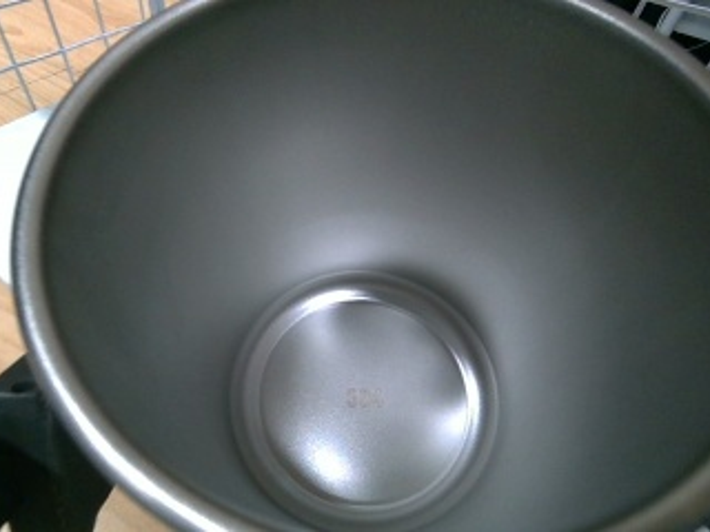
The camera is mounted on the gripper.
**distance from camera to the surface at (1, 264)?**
175 mm

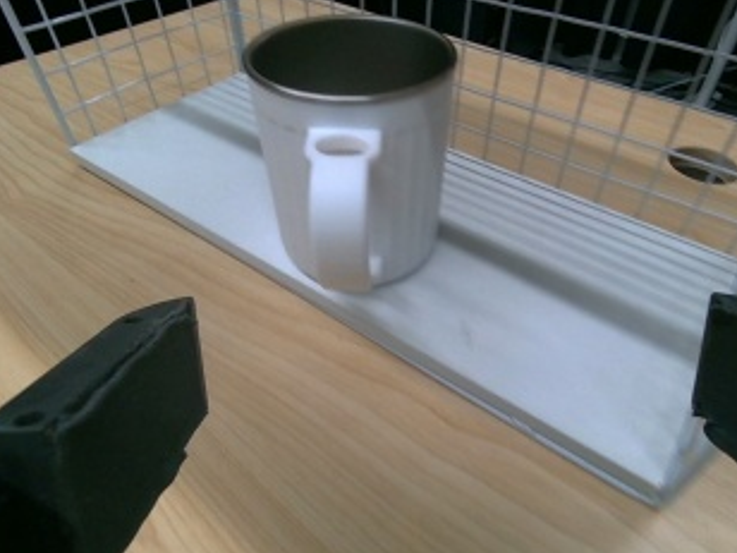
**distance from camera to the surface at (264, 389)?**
238 mm

